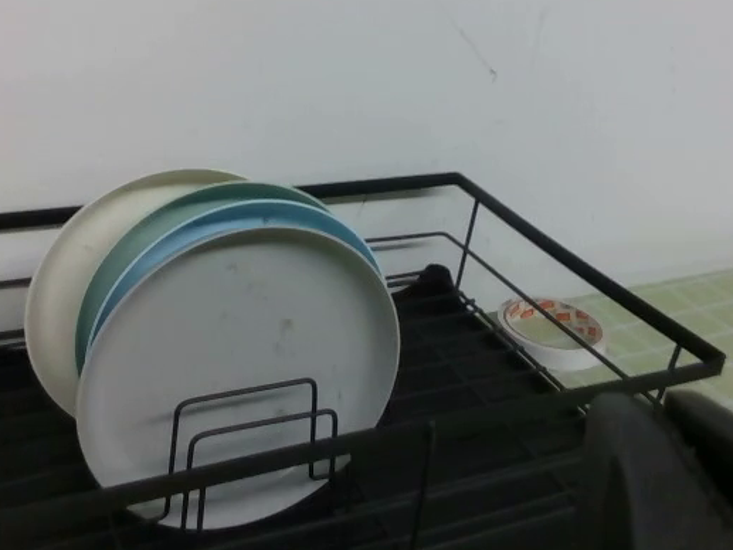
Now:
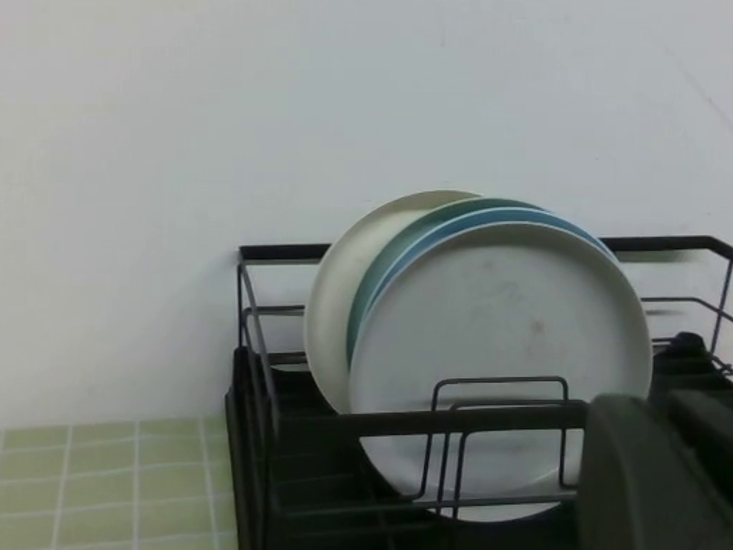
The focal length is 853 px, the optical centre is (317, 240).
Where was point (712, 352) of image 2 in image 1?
[458, 286]
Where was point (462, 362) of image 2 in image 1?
[209, 366]
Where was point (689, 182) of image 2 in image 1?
[441, 121]
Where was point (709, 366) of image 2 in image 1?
[457, 303]
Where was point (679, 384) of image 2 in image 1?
[428, 328]
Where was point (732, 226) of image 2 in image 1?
[479, 162]
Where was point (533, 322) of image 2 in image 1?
[284, 317]
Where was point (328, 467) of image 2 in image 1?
[64, 476]
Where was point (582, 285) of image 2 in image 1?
[333, 276]
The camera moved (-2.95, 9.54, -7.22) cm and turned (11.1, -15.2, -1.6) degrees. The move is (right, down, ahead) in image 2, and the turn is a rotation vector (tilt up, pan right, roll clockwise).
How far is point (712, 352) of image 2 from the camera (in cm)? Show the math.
Same point in image 1: (458, 286)
Lens distortion: small
With the camera's turn undone = (458, 286) rotated by (-11.1, 15.2, 1.6) degrees = (713, 476)
Parallax in y = 476 - 352 = 124 px
Pixels from centre = 476 - 240 = 236 px
Depth = (focal length * move down - pixels from centre * move ahead) / parallax = (853 * 9.54 - 236 * (-7.22)) / 124 = (8137.62 - (-1703.92)) / 124 = 9841.54 / 124 = 79.4 cm
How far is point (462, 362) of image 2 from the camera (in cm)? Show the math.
Same point in image 1: (209, 366)
Lens distortion: small
With the camera's turn undone = (209, 366) rotated by (-11.1, 15.2, 1.6) degrees = (432, 543)
Parallax in y = 543 - 362 = 181 px
Pixels from centre = 543 - 240 = 303 px
Depth = (focal length * move down - pixels from centre * move ahead) / parallax = (853 * 9.54 - 303 * (-7.22)) / 181 = (8137.62 - (-2187.66)) / 181 = 10325.28 / 181 = 57.0 cm
